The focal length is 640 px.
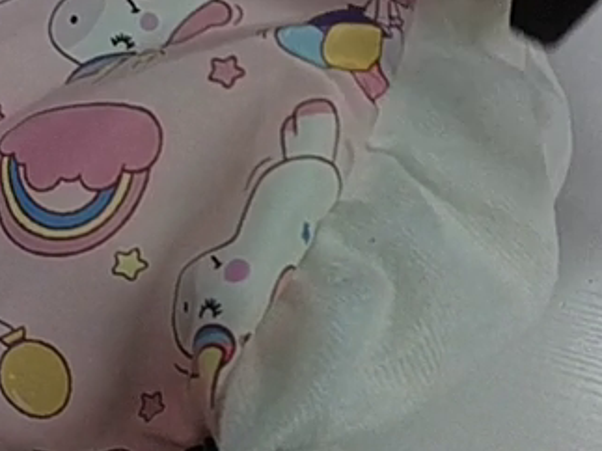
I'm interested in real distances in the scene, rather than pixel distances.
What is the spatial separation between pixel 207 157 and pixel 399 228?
0.04 m

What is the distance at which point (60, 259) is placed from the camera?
0.384ft

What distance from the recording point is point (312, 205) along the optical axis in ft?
0.38

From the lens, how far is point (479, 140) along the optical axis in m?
0.15

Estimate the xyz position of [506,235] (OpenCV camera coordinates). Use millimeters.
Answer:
(50, 3, 150)

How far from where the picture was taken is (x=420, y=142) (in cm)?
14.1

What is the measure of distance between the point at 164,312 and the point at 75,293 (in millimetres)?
19

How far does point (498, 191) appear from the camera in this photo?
151mm

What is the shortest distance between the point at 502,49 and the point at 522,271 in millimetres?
59

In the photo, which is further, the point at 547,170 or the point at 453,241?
the point at 547,170

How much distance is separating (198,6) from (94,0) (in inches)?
1.04

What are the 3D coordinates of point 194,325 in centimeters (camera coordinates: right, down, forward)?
(-1.7, 1.7, 10.4)

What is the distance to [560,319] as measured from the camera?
9.26 inches

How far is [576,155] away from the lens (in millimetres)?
250

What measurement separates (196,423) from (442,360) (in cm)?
6.3

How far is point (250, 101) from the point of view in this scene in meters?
0.12

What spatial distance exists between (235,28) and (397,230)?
5.5cm

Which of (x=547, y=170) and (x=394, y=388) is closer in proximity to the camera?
(x=394, y=388)

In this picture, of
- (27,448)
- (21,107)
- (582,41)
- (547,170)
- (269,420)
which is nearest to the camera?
(269,420)

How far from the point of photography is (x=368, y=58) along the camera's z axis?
0.13 meters

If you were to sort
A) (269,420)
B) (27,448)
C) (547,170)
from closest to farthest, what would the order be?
(269,420)
(27,448)
(547,170)

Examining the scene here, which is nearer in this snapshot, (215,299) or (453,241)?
(215,299)

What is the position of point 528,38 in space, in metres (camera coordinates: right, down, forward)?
(0.063, -0.049, 0.161)
